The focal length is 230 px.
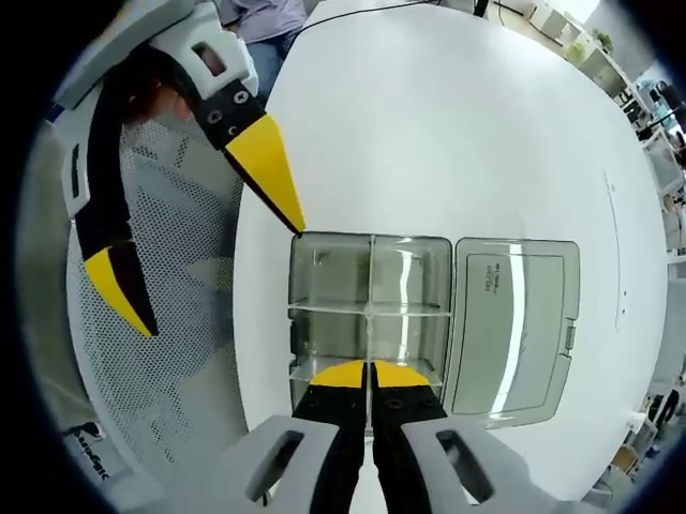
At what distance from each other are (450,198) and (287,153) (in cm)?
17.6

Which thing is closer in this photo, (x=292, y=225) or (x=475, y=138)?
(x=292, y=225)

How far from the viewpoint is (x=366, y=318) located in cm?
19.1

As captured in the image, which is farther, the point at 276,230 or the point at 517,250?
the point at 276,230

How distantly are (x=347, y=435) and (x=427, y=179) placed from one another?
216 millimetres

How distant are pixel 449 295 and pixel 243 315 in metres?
0.19

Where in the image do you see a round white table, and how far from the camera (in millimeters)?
(461, 118), 213 millimeters

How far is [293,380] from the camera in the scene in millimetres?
149

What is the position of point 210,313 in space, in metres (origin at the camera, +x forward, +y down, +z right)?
(0.209, 0.058, -0.168)

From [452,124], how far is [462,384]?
0.27 metres

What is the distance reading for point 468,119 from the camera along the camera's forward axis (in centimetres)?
21.3

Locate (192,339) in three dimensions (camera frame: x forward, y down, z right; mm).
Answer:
(185, 86, -183)

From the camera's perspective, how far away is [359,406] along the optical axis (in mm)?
67

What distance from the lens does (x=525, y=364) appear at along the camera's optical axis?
139mm

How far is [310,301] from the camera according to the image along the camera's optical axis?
196 millimetres

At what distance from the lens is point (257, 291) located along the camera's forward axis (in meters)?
0.20

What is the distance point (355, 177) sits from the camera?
20.9cm

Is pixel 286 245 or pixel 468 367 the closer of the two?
pixel 468 367

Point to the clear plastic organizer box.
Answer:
[370, 311]
